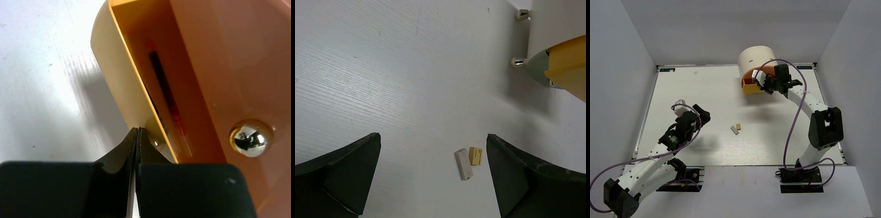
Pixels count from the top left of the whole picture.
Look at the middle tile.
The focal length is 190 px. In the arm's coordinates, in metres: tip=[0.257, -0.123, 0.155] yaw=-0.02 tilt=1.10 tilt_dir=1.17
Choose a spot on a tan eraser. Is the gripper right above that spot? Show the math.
Tan eraser: at (475, 156)
Going straight down, the gripper lands at: (376, 136)
Error right in the picture ≈ 0.179 m
Error up in the picture ≈ -0.037 m
Picture right, in the arm's axes = (cos(yaw), sin(yaw)) = (cos(-0.02), sin(-0.02)) = (1.000, -0.020)
Picture up, in the arm's axes = (-sin(yaw), cos(yaw)) = (0.020, 1.000)
Move = error right × picture right + error up × picture up = 0.179 × (1.000, -0.020) + (-0.037) × (0.020, 1.000) = (0.178, -0.041) m
Target = tip + move = (0.257, -0.123) + (0.178, -0.041) = (0.435, -0.164) m
Distance to move = √(0.178² + (-0.041)²) = 0.183 m
Lined up (within 0.02 m)? 0.183 ≥ 0.02, so no
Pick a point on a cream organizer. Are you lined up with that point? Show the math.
Cream organizer: at (559, 27)
Going straight down, the gripper lands at: (376, 136)
Error right in the picture ≈ 0.274 m
Error up in the picture ≈ 0.192 m
Picture right, in the arm's axes = (cos(yaw), sin(yaw)) = (cos(-0.02), sin(-0.02)) = (1.000, -0.020)
Picture up, in the arm's axes = (-sin(yaw), cos(yaw)) = (0.020, 1.000)
Move = error right × picture right + error up × picture up = 0.274 × (1.000, -0.020) + 0.192 × (0.020, 1.000) = (0.278, 0.187) m
Target = tip + move = (0.257, -0.123) + (0.278, 0.187) = (0.535, 0.064) m
Distance to move = √(0.278² + 0.187²) = 0.335 m
Lined up (within 0.02 m)? 0.335 ≥ 0.02, so no
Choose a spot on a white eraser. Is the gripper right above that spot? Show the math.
White eraser: at (463, 164)
Going straight down, the gripper lands at: (376, 136)
Error right in the picture ≈ 0.151 m
Error up in the picture ≈ -0.051 m
Picture right, in the arm's axes = (cos(yaw), sin(yaw)) = (cos(-0.02), sin(-0.02)) = (1.000, -0.020)
Picture up, in the arm's axes = (-sin(yaw), cos(yaw)) = (0.020, 1.000)
Move = error right × picture right + error up × picture up = 0.151 × (1.000, -0.020) + (-0.051) × (0.020, 1.000) = (0.150, -0.054) m
Target = tip + move = (0.257, -0.123) + (0.150, -0.054) = (0.407, -0.177) m
Distance to move = √(0.150² + (-0.054)²) = 0.159 m
Lined up (within 0.02 m)? 0.159 ≥ 0.02, so no
